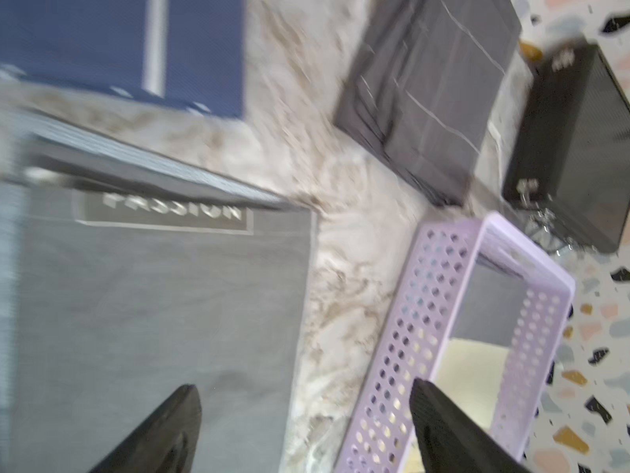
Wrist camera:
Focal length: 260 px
If I wanted my jaws lined up with the dark grey cloth near <437, 48>, how far would I slide sideways? Give it in cm.
14.6 right
Using the camera on my hand, how far up or down is the dark grey cloth near <437, 48> from where I point? Give it in cm.
13.4 up
How far must the end effector move forward until its tips are level with the dark grey cloth near <437, 48>? Give it in cm.
29.1
